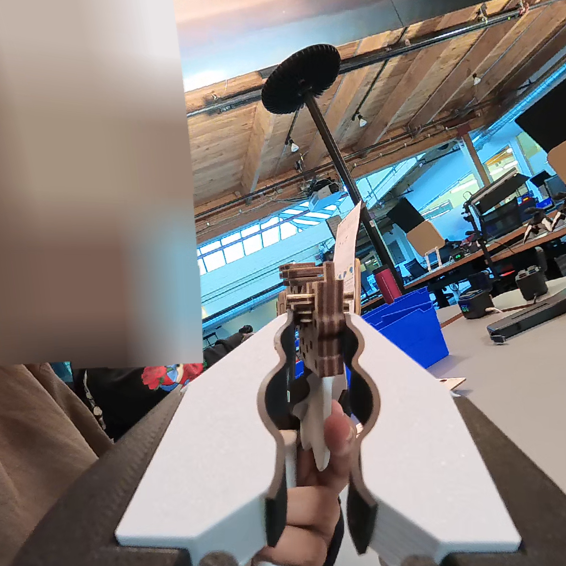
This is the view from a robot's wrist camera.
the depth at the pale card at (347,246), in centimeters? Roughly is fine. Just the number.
157
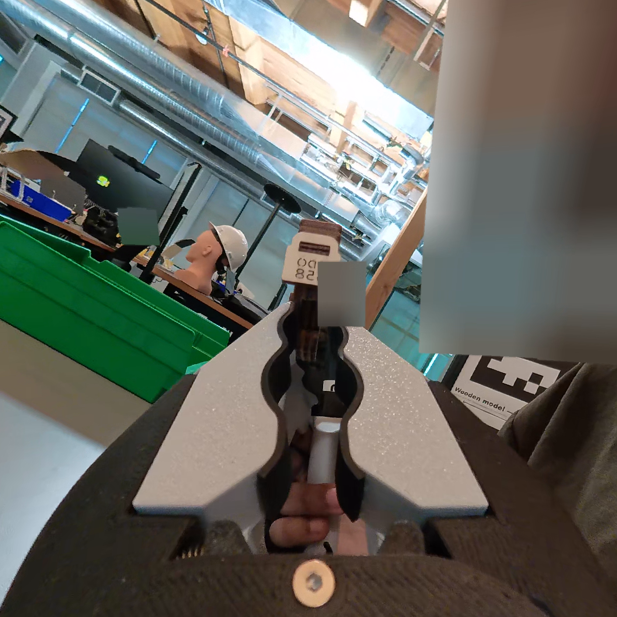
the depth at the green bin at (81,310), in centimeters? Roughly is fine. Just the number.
42
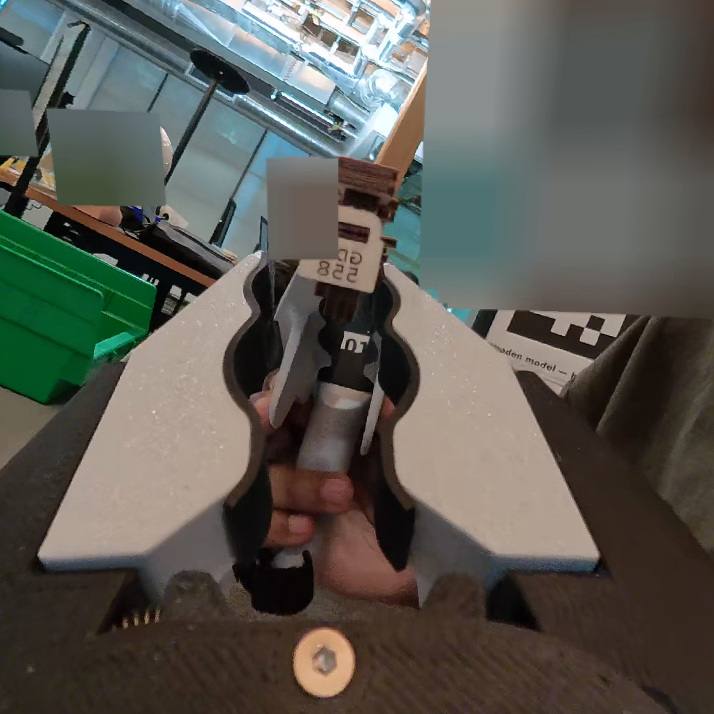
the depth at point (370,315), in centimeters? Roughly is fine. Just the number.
31
